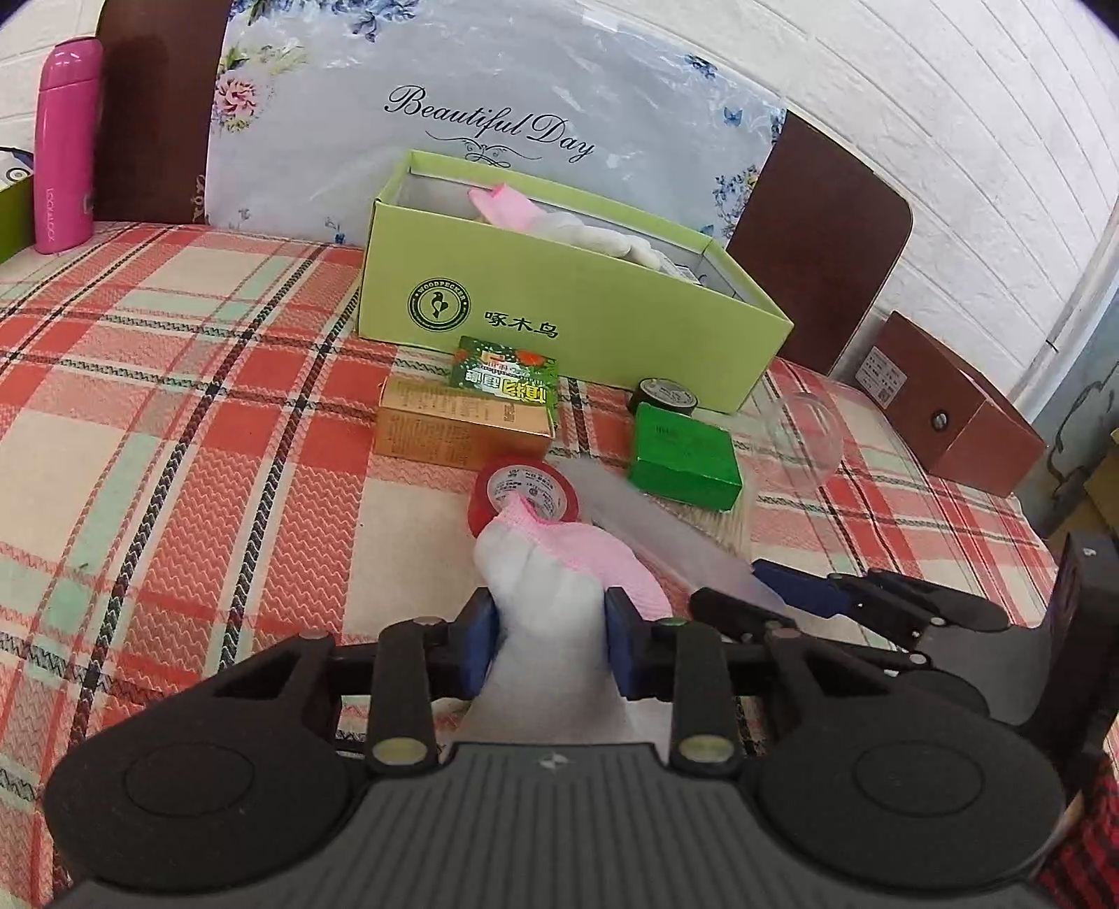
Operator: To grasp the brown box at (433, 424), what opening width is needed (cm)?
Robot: 3.5 cm
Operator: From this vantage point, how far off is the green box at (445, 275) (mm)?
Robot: It's 271 mm away.
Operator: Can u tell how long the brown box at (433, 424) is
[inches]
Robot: I'd guess 3.1 in.
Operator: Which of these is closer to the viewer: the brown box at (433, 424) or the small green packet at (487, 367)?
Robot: The brown box, I think.
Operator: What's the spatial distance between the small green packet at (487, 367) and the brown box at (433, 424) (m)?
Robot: 0.066 m or so.
